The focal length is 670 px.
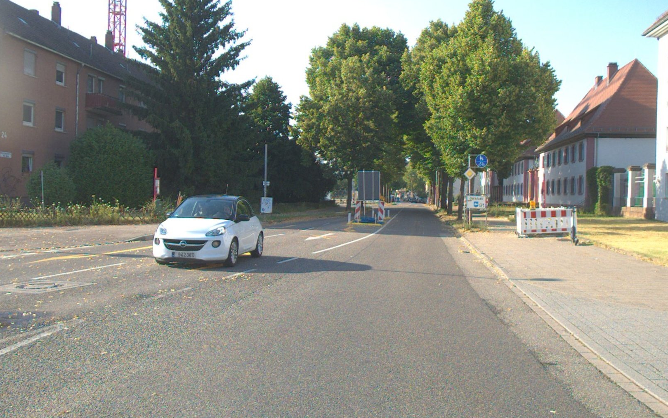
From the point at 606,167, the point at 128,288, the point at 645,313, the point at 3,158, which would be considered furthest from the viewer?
the point at 606,167

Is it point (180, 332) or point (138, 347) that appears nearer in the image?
point (138, 347)

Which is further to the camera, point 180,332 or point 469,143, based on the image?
point 469,143

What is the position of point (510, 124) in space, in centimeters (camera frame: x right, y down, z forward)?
(860, -390, 3242)

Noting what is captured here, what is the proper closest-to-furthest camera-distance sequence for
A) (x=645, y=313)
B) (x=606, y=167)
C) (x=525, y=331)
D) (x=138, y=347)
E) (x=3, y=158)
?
(x=138, y=347), (x=525, y=331), (x=645, y=313), (x=3, y=158), (x=606, y=167)

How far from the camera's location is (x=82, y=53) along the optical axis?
46982mm

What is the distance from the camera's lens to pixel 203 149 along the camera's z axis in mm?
42546

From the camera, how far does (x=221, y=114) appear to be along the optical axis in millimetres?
44612

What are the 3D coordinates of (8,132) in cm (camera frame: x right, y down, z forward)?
(-1770, -397, 3608)

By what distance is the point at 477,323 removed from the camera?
8.68 m

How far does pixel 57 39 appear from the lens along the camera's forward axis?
44.5m

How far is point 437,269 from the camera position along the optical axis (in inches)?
594

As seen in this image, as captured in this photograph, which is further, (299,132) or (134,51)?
(299,132)

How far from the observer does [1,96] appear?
3538cm

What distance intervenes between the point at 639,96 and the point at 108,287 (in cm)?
6050

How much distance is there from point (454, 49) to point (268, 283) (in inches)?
973

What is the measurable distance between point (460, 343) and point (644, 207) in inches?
1656

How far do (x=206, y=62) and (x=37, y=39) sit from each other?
12.1 meters

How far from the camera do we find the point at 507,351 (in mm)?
7111

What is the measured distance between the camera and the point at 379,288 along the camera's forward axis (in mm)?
11394

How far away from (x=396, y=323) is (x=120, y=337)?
3362mm

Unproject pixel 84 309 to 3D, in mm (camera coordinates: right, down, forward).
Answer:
(-3260, 1256, 8719)

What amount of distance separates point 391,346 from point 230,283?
201 inches
